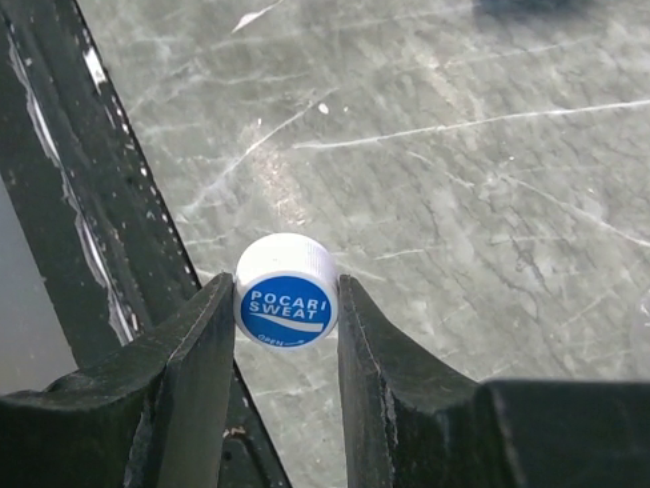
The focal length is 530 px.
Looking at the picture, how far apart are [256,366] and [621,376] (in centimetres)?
22.3

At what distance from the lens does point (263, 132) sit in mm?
359

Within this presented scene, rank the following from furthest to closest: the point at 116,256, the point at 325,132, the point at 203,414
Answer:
the point at 116,256 → the point at 325,132 → the point at 203,414

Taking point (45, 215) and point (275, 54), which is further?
point (45, 215)

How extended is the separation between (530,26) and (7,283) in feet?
1.39

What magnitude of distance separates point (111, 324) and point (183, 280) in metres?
0.07

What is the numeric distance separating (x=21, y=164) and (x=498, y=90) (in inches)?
14.11

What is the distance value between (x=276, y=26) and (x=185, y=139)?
0.336 feet

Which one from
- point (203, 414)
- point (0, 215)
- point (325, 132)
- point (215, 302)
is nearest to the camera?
point (203, 414)

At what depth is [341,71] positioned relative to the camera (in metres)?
0.35

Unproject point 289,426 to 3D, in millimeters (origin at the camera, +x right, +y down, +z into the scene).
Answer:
(-24, 121, 354)

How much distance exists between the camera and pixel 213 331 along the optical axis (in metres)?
0.10

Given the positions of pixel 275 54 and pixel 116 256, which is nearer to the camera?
pixel 275 54

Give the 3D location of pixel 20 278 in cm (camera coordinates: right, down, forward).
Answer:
(-24.0, 2.7, 40.2)

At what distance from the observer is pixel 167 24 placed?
0.38 m

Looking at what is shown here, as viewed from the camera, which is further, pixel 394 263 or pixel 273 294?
pixel 394 263

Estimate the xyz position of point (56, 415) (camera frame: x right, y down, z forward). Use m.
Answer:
(-0.023, 0.014, 0.043)

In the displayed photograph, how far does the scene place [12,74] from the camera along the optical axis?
0.41m

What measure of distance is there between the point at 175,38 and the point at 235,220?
0.14 metres

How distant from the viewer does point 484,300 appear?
0.33 m

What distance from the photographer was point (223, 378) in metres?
0.10

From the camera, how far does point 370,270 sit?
341 mm

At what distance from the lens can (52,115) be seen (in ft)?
1.30
